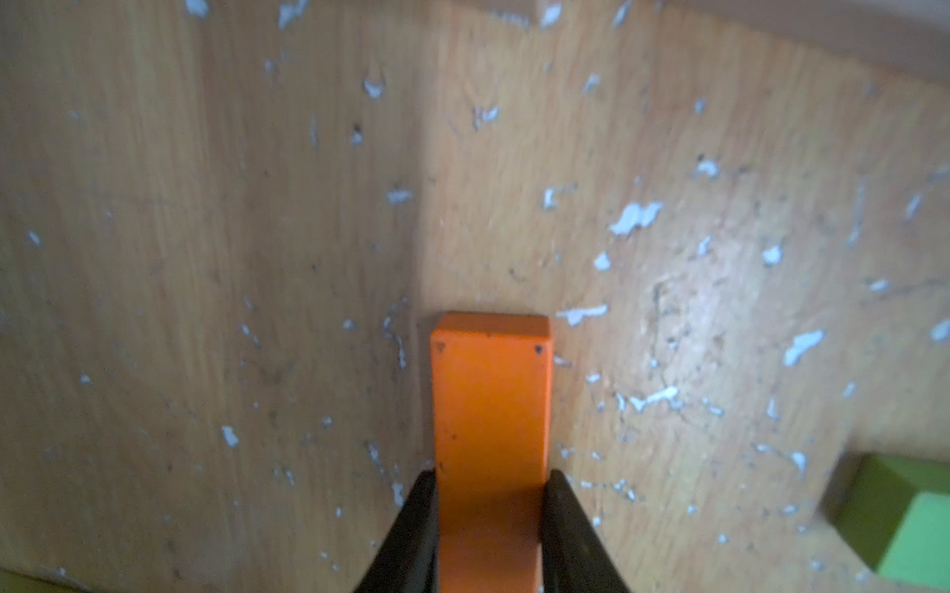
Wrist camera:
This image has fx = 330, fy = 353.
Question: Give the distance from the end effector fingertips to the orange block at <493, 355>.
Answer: The orange block at <493, 355> is 4.4 cm away.

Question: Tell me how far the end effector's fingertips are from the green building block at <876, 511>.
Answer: It's 9.5 cm.

